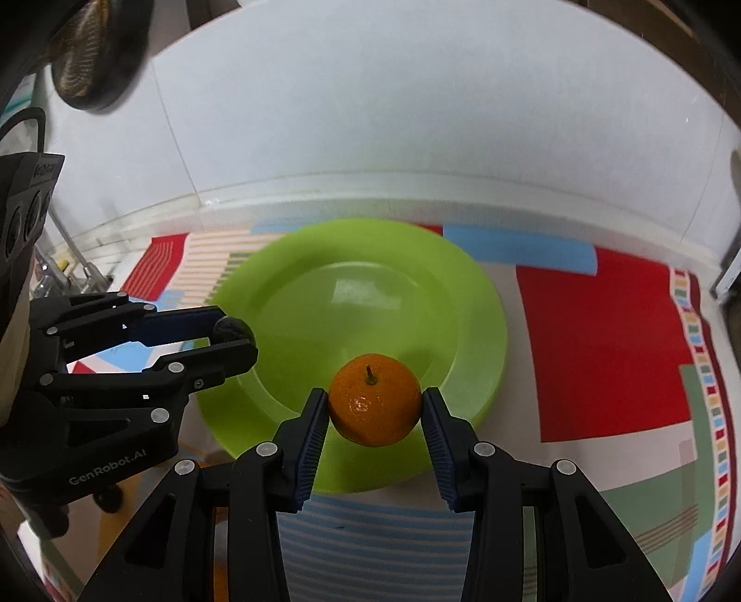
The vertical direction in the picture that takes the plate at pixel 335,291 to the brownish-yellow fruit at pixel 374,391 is down.
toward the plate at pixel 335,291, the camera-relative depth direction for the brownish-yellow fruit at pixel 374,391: farther
